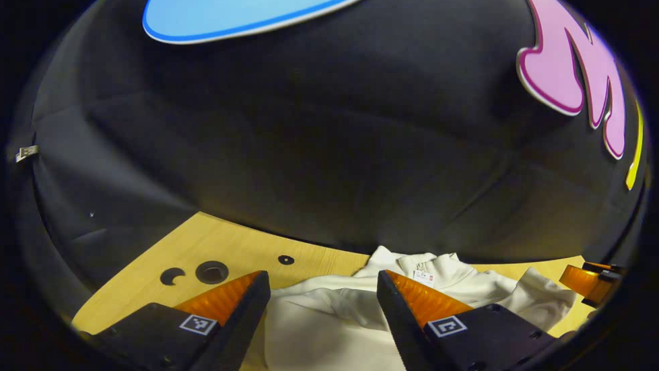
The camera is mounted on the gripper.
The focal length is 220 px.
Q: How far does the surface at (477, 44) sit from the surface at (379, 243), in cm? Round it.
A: 31
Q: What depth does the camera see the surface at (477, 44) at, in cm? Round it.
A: 11
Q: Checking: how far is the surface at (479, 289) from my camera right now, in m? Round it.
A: 0.25
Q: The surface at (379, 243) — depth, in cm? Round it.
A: 31
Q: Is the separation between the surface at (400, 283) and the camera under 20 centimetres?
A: yes
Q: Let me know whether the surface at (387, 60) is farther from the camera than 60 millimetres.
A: yes
